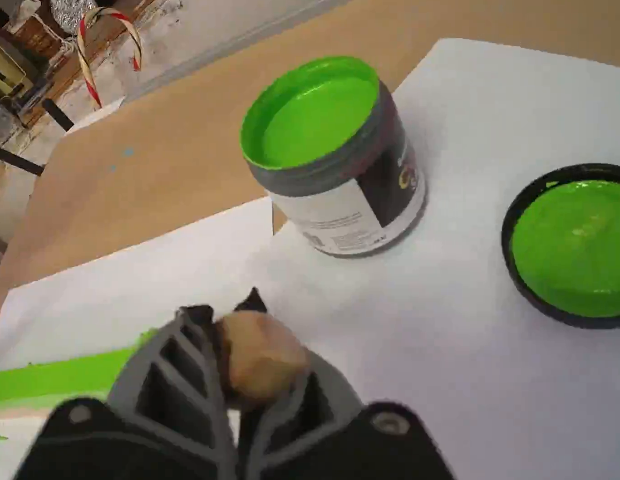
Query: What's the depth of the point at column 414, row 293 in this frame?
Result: 8.3 in
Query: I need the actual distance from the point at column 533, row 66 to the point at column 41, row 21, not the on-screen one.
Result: 63.4 in
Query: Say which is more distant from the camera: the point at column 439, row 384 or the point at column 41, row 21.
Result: the point at column 41, row 21
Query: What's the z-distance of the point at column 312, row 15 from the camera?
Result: 14.8 in
